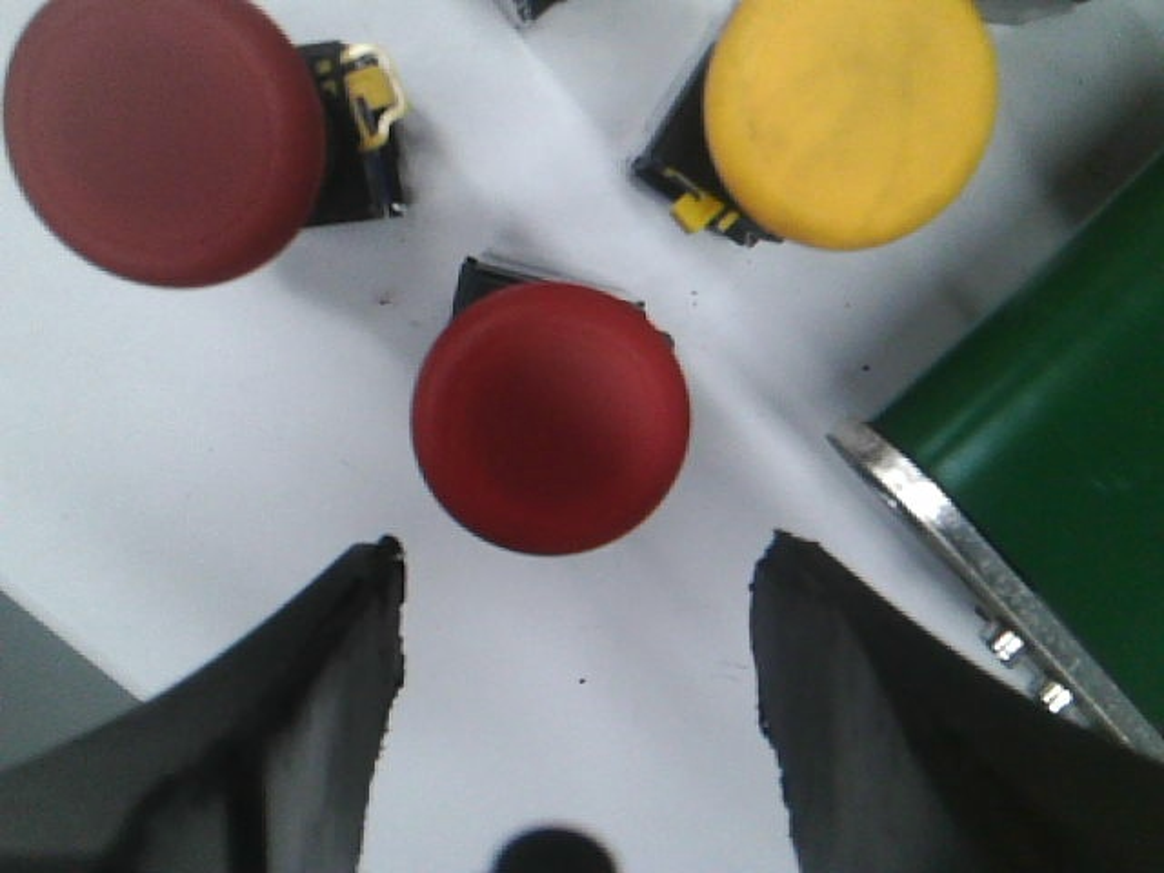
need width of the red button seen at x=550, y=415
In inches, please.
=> Something like 1.5 inches.
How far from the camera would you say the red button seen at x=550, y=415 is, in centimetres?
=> The camera is 12.0 centimetres from the red button seen at x=550, y=415.
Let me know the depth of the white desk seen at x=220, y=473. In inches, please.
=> Roughly 7.6 inches from the viewpoint.
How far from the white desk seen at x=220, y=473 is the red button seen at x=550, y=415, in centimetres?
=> The distance is about 10.5 centimetres.
